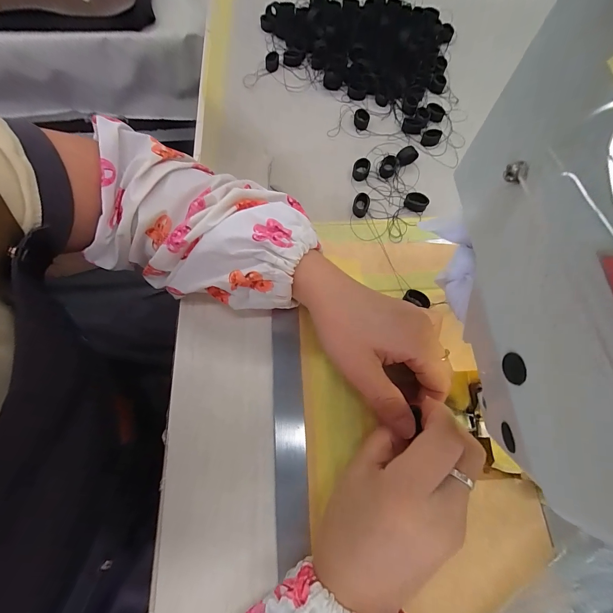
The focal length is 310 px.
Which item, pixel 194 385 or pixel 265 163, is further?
pixel 265 163

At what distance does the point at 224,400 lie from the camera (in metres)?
0.240

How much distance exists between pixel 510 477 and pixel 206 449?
0.214m

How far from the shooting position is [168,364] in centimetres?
40.1

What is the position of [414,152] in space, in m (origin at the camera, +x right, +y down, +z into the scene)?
(0.106, -0.151, 0.308)

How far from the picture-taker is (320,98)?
0.349 meters

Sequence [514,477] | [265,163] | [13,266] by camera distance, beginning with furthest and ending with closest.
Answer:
[265,163], [514,477], [13,266]

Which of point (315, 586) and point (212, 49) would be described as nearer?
point (315, 586)

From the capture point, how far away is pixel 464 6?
0.399 m

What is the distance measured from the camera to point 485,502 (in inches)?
8.32

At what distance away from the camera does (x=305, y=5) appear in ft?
1.290

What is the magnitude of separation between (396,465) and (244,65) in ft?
1.368

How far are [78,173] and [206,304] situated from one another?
0.125m

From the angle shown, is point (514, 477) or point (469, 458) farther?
point (514, 477)

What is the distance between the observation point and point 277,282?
21.1 cm

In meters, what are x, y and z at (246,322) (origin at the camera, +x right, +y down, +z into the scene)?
(-0.050, 0.013, 0.259)

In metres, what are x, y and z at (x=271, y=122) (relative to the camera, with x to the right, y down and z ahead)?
(-0.037, -0.196, 0.332)

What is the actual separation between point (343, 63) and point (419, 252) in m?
0.251

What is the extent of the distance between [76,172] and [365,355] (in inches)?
9.14

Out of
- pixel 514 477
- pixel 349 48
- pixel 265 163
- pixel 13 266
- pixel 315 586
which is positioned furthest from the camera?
pixel 349 48

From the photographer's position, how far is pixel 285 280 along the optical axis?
0.209 m

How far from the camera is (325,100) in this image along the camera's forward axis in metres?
0.347

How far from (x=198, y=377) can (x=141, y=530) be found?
0.674 ft
